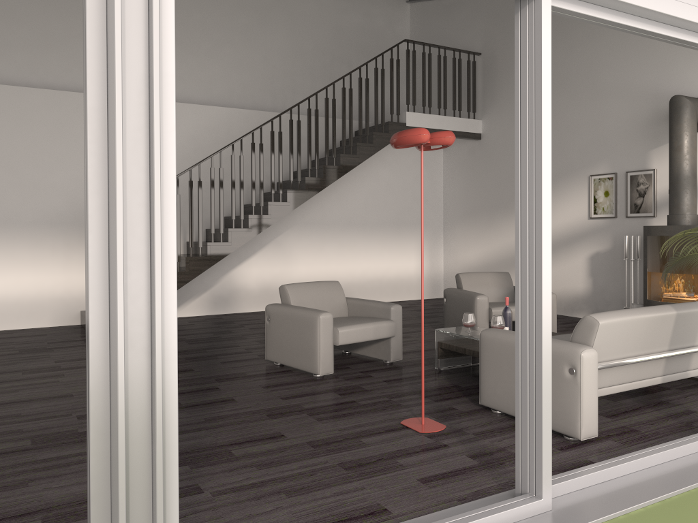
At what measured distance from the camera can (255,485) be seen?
112 inches

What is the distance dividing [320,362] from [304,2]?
24.9 ft

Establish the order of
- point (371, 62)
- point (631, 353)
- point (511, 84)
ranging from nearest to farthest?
point (631, 353) → point (511, 84) → point (371, 62)

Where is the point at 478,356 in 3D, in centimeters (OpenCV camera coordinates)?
(101, 92, 471)

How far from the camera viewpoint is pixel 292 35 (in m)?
10.4

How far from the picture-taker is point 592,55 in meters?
8.00

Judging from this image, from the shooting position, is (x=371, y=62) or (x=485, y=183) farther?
(x=371, y=62)

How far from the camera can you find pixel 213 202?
7666 mm

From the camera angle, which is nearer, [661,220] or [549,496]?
[549,496]

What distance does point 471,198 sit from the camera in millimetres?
10102

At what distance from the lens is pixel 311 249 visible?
9.46 meters

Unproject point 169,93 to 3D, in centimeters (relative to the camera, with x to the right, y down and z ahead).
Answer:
(-52, -41, 173)

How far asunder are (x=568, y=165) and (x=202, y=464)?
269 inches

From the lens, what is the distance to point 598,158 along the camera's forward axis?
7943mm

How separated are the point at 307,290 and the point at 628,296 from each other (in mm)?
4387

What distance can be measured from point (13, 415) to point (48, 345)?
8.64ft

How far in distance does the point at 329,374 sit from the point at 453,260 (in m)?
5.90

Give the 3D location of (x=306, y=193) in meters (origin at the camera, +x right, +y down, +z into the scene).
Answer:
(-0.59, -0.62, 8.32)

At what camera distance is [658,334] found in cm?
372

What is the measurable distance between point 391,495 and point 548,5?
2.22 meters

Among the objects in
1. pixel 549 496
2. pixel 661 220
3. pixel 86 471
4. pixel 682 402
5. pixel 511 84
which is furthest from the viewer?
pixel 511 84

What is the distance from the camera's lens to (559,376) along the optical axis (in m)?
3.43
